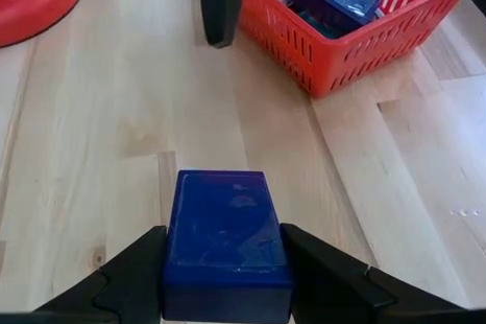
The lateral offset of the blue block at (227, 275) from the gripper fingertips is 0.3 cm left.
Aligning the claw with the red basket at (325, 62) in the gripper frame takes 6.2 cm right and 5.3 cm up.
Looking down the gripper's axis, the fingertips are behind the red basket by 10.8 cm.
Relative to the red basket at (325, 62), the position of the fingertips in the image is lower.
